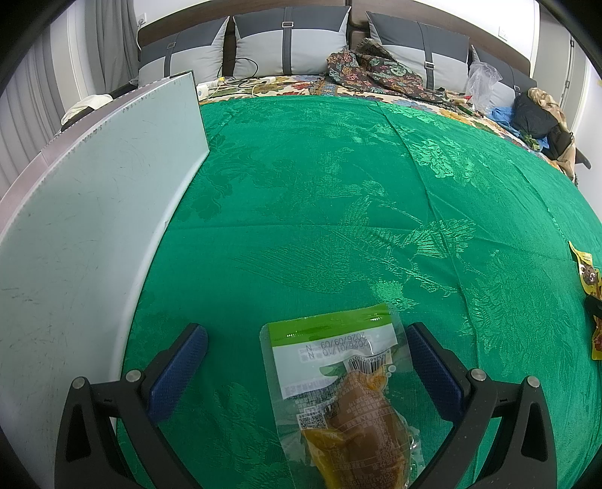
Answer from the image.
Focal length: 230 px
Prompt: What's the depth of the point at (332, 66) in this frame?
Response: 68.0 centimeters from the camera.

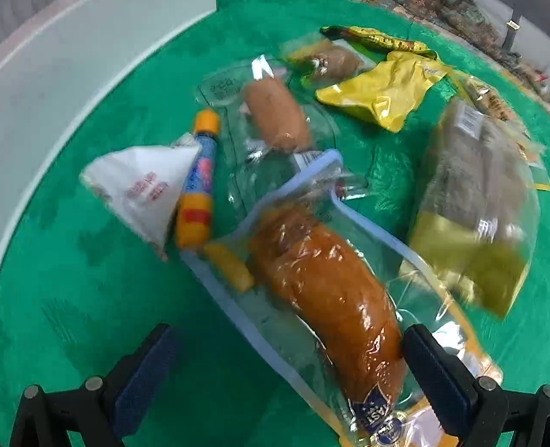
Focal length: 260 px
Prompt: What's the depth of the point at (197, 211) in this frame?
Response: 14.2 centimeters from the camera.

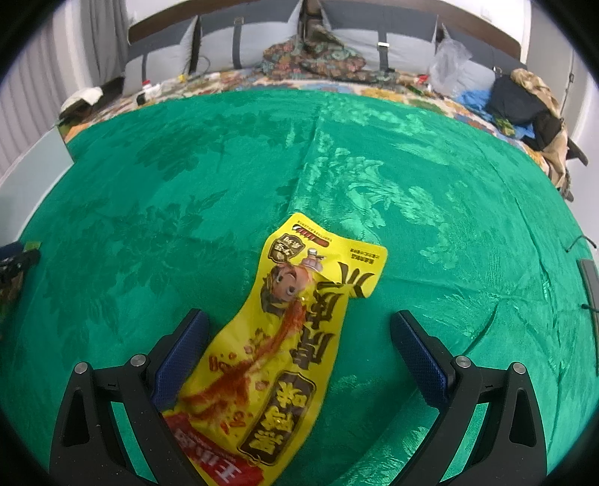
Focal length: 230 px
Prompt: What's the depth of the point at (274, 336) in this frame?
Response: 10.3 centimeters from the camera.

